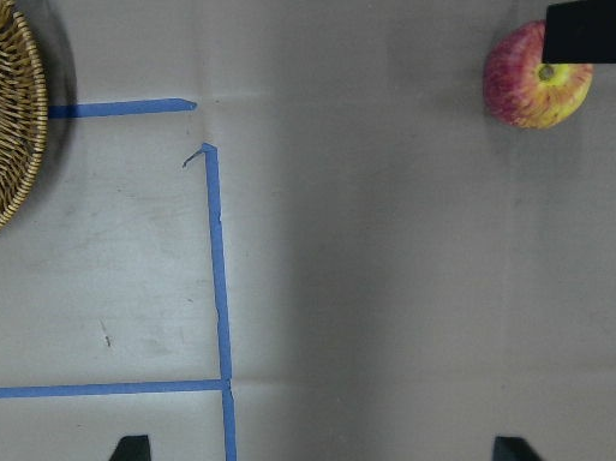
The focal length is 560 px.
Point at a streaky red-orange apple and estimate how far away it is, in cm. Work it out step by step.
Location: (531, 94)
Endpoints: (494, 46), (569, 114)
Size in pixels = √((569 - 494)² + (114 - 46)²) = 101 px
True size ≈ 6.6 cm
Distance from the camera = focal length · true size / size in pixels = 560 · 6.6 / 101 = 36.6 cm
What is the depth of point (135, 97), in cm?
43.1
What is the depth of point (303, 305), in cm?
46.4
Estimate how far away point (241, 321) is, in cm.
46.9
